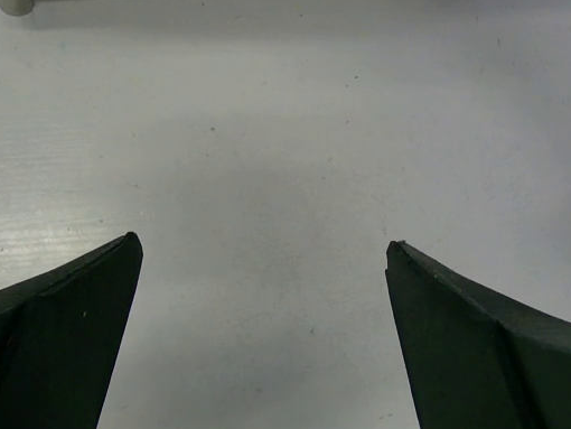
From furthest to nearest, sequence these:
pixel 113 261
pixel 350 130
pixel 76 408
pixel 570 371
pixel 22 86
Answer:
pixel 350 130 → pixel 22 86 → pixel 113 261 → pixel 76 408 → pixel 570 371

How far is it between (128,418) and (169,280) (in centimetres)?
9.4

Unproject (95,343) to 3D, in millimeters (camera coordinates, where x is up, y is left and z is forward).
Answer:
(-34, 50, 115)

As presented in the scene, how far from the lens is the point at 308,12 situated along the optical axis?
0.402m

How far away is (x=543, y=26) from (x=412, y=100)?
227 mm

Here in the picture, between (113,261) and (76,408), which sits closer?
(76,408)

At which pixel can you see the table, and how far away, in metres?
[264, 250], 0.348 metres

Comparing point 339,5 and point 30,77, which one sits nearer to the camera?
point 30,77

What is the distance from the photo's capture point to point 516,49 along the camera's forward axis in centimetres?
48.3

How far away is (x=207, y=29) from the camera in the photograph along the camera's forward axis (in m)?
0.366

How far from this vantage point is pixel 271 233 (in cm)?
35.2

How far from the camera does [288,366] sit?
0.337 m

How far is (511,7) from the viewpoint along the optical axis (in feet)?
1.621

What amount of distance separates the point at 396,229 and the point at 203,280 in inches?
6.89

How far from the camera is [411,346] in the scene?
124 millimetres

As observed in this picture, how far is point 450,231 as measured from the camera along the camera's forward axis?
408 millimetres

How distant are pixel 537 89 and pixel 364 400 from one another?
383mm

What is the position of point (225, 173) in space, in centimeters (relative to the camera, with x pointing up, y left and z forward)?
(3.3, 4.8, 34.9)
